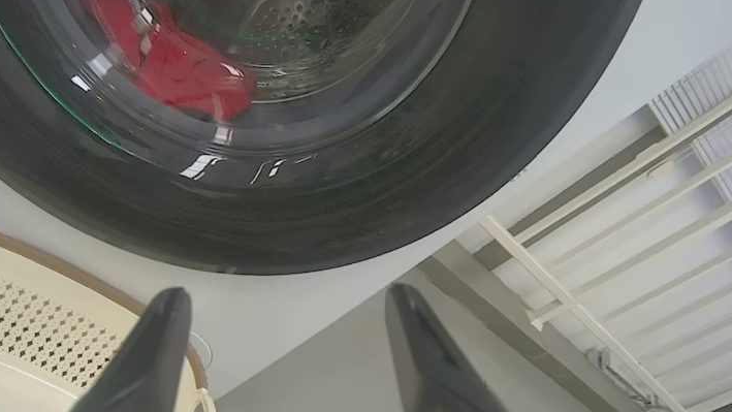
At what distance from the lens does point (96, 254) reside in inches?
18.09

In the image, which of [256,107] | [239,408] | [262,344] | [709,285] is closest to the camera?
[256,107]

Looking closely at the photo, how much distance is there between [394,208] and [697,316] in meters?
2.074

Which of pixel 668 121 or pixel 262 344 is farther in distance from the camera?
pixel 668 121

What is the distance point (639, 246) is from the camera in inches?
71.78

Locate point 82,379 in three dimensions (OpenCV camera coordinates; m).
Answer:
(-0.325, 0.200, 0.517)

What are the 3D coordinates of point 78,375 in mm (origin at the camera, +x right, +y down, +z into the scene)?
(-326, 193, 514)

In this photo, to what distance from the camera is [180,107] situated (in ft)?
1.372

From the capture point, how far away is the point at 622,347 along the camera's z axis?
2022 millimetres

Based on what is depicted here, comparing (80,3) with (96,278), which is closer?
(80,3)

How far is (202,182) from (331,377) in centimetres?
63.6

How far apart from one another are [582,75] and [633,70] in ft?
0.287

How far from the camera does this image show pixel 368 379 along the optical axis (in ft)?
3.378

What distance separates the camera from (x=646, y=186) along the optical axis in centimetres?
170.0

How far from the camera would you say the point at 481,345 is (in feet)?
5.378

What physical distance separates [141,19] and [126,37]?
0.022m

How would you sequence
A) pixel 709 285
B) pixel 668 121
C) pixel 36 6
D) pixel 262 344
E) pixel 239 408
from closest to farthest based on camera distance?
pixel 36 6
pixel 262 344
pixel 239 408
pixel 668 121
pixel 709 285

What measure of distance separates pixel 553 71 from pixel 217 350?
0.442 meters

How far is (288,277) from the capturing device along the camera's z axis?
50.6 centimetres

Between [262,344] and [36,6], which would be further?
[262,344]

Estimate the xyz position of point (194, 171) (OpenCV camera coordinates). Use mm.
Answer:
(-144, -29, 411)

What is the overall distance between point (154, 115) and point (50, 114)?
8.2cm

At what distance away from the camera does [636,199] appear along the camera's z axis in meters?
1.731
